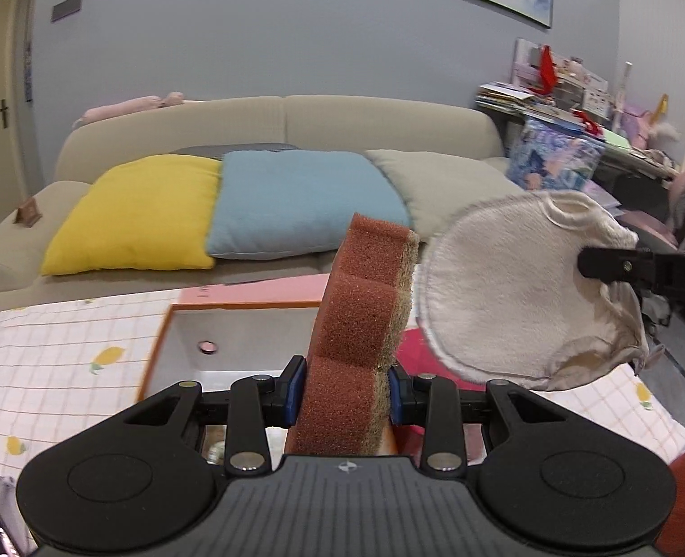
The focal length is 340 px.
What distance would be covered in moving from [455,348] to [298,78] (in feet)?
4.53

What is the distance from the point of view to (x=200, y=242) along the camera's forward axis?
58.8 centimetres

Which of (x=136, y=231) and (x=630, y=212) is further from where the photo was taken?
(x=630, y=212)

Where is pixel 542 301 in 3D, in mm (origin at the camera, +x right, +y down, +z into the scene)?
(130, 15, 191)

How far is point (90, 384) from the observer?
0.36 metres

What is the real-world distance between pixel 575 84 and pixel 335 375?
1959mm

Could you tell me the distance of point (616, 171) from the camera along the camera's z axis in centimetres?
125.7

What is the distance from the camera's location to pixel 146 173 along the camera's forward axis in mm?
708

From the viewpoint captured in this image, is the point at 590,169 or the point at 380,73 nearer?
the point at 590,169

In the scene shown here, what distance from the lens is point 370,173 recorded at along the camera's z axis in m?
0.80

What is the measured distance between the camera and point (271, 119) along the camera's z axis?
1.15 metres

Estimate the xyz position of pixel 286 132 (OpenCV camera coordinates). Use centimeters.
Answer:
(-21.1, -54.7, 116.7)

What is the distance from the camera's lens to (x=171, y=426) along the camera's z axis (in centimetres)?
6.8

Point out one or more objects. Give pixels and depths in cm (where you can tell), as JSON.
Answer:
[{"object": "brown sponge", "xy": [364, 306], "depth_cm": 12.4}, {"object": "bench", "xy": [54, 343]}, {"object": "cream cloth mitt", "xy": [517, 297], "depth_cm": 20.1}]

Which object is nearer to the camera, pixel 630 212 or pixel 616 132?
pixel 630 212

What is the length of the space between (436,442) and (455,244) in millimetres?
181

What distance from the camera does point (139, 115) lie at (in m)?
1.03

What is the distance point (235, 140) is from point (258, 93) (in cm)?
28.3
